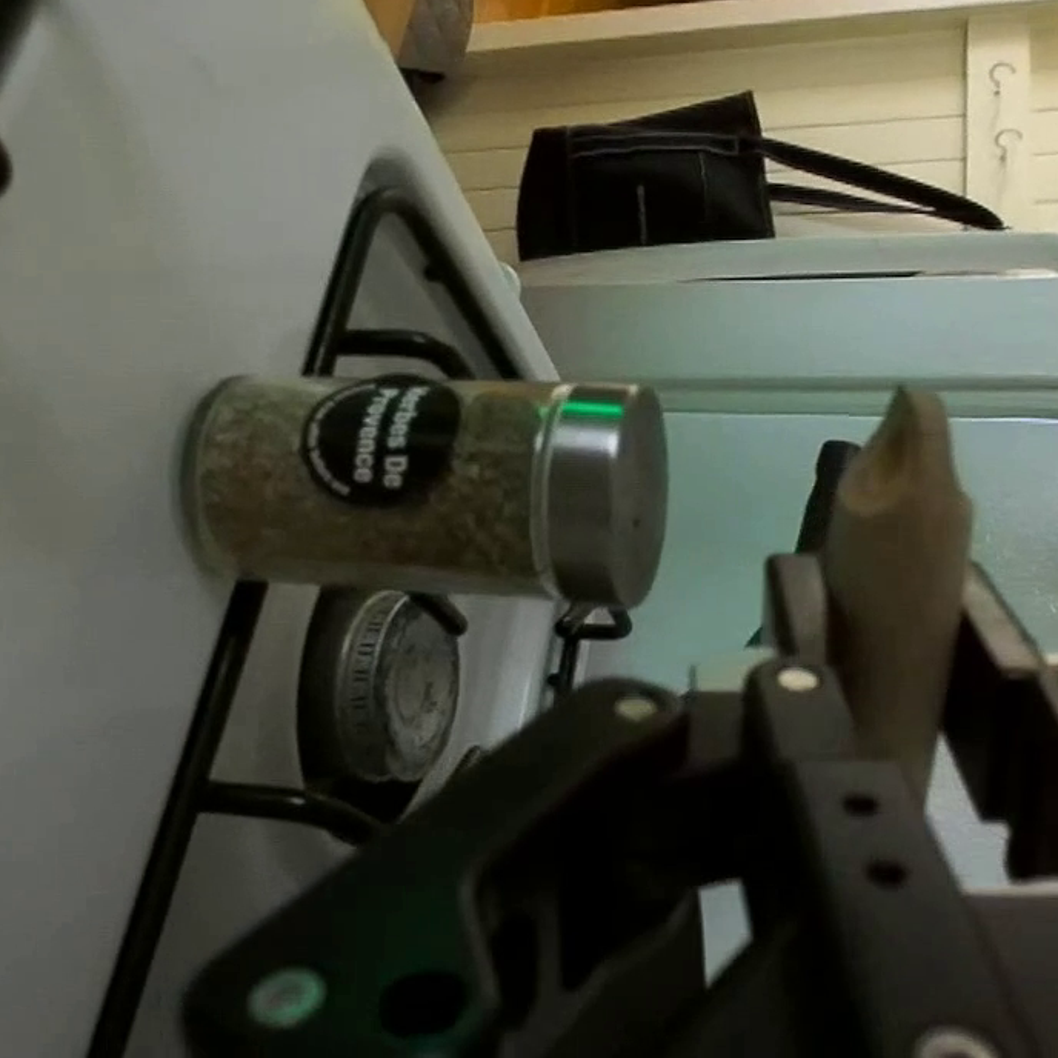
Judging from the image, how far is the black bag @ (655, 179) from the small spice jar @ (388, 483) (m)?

1.372 metres

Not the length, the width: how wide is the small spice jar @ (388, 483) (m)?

0.040 metres

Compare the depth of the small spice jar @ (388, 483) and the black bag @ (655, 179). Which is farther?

the black bag

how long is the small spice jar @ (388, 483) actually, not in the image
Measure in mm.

94 millimetres

